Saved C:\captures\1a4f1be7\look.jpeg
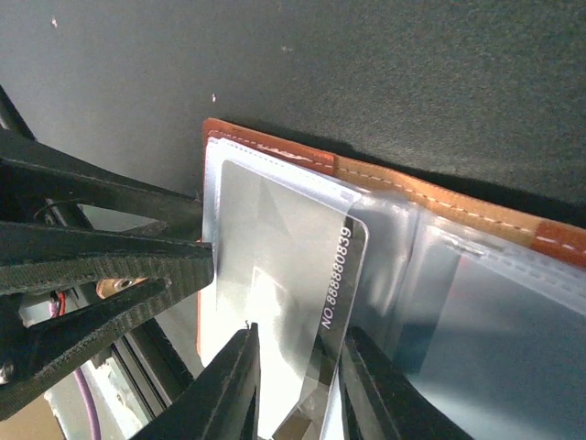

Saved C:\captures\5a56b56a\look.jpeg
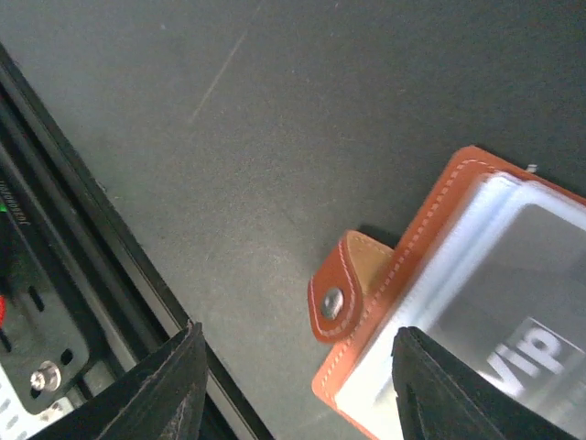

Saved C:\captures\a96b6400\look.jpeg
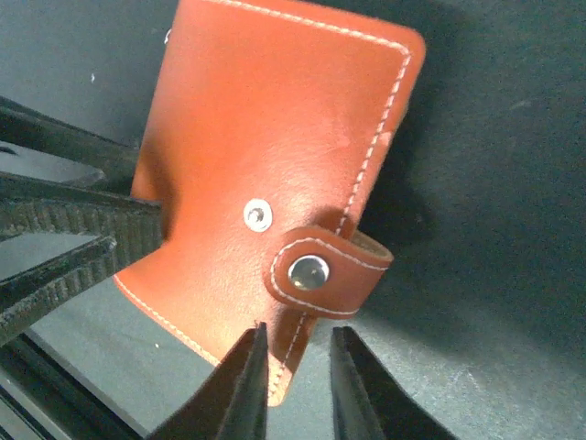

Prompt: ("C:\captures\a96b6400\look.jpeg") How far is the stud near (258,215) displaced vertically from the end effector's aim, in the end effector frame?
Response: 3 cm up.

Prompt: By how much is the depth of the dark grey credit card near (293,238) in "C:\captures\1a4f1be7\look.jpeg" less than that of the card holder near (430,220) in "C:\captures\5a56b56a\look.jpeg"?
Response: 3 cm.

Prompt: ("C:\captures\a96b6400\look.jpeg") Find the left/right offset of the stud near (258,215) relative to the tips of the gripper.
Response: 1 cm to the left.

